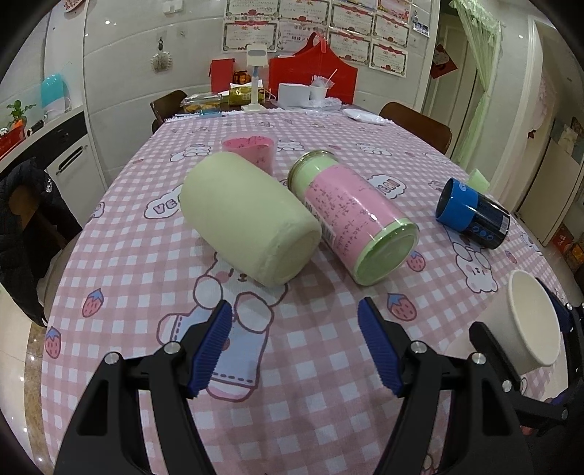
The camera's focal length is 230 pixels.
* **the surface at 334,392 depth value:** 12 cm.
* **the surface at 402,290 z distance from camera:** 19 cm.
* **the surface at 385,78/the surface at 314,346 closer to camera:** The surface at 314,346.
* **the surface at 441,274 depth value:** 21 cm.
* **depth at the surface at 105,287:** 15 cm.
